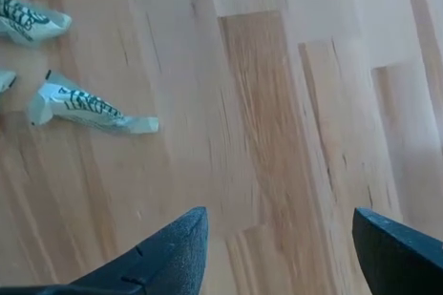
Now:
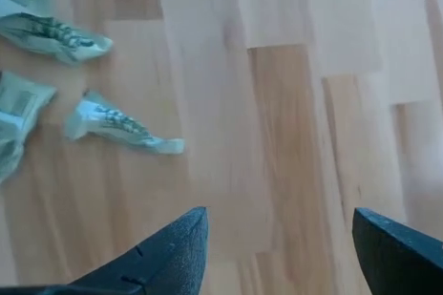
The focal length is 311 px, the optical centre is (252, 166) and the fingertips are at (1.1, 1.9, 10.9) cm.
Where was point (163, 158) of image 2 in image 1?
[136, 137]
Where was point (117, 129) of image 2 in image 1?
[85, 110]
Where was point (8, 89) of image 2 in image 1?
out of view
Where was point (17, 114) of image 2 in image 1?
out of view
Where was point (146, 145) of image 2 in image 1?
[117, 125]
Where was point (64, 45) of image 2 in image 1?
[16, 23]
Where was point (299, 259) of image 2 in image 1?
[288, 231]
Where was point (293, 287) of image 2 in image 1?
[284, 259]
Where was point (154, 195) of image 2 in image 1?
[132, 177]
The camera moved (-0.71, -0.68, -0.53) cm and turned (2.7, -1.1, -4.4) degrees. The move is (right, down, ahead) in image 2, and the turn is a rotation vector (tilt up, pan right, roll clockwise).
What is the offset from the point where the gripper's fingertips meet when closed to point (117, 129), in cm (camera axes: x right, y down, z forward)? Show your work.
In image 1: (85, 110)
Lens distortion: small
Corrected for the turn = (85, 110) rotated by (-2.7, 1.1, 4.4) degrees = (98, 113)
Parallax in x = 98 - 117 = -19 px
Pixels from centre = 98 - 252 = -154 px
Depth = (focal length * move right - pixels from centre * move ahead) / parallax = (311 * (-0.71) - (-154) * (-0.53)) / (-19) = (-220.81 - 81.62) / (-19) = -302.43 / (-19) = 15.9 cm
Right of the camera = (x - centre x) * depth / focal length = (117 - 252) * 15.9 / 311 = -6.9 cm
Down from the camera = (y - centre y) * depth / focal length = (129 - 166) * 15.9 / 311 = -1.9 cm
From the fingertips = (right, down, depth) - fingertips = (-6.9, -1.9, 15.9) - (1.1, 1.9, 10.9) = (-8.0, -3.8, 5.0) cm
If I closed now, would that point be between the fingertips? no
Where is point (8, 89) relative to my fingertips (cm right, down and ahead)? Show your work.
In image 1: out of view, so can't triangulate
Depth by eye ≈ 14.1 cm
Right of the camera = (x - centre x) * depth / focal length = (8 - 252) * 14.1 / 311 = -11.1 cm
Down from the camera = (y - centre y) * depth / focal length = (89 - 166) * 14.1 / 311 = -3.5 cm
From the fingertips = (right, down, depth) - fingertips = (-11.1, -3.5, 14.1) - (1.1, 1.9, 10.9) = (-12.2, -5.4, 3.2) cm
If I closed now, would that point be between the fingertips? no
